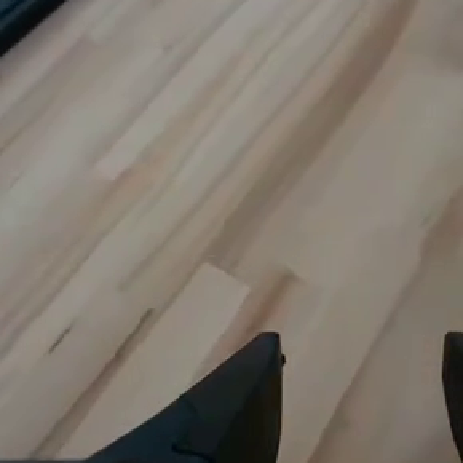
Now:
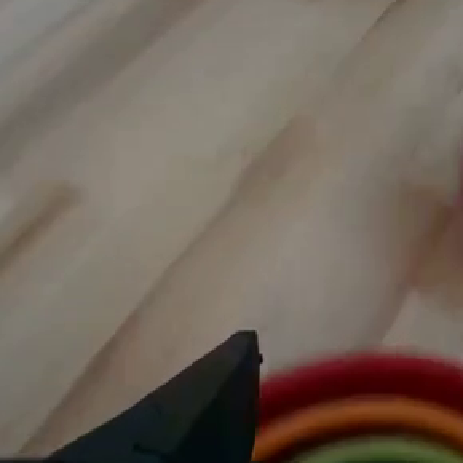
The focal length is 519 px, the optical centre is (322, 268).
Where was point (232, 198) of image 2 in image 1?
[420, 265]
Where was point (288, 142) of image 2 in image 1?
[459, 208]
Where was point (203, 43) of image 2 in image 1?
[372, 130]
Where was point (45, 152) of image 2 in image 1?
[264, 245]
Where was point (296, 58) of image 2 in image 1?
[453, 129]
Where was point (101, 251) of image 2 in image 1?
[320, 324]
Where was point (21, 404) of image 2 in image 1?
[279, 462]
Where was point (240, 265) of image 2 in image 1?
[437, 325]
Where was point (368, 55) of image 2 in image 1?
out of view
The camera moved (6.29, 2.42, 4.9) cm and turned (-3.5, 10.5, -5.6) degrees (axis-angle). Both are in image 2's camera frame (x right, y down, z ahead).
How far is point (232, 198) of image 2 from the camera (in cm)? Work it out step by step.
Match in image 1: (420, 265)
Lens distortion: small
With the camera's turn undone = (420, 265) rotated by (3.5, -10.5, 5.6) degrees = (325, 238)
Disparity in x = 325 − 232 = 93 px
Pixels from centre = 325 − 322 = 3 px
Depth = (focal length × move right − pixels from centre × move ahead) ÷ disparity = (519 × 6.29 − 3 × 4.9) ÷ 93 = (3264.51 − 14.7) ÷ 93 = 3249.81 ÷ 93 = 34.9 cm
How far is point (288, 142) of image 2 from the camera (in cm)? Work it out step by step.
Match in image 1: (459, 208)
Lens distortion: small
With the camera's turn undone = (459, 208) rotated by (3.5, -10.5, 5.6) degrees = (368, 187)
Disparity in x = 368 − 288 = 80 px
Pixels from centre = 368 − 322 = 46 px
Depth = (focal length × move right − pixels from centre × move ahead) ÷ disparity = (519 × 6.29 − 46 × 4.9) ÷ 80 = (3264.51 − 225.4) ÷ 80 = 3039.11 ÷ 80 = 38.0 cm
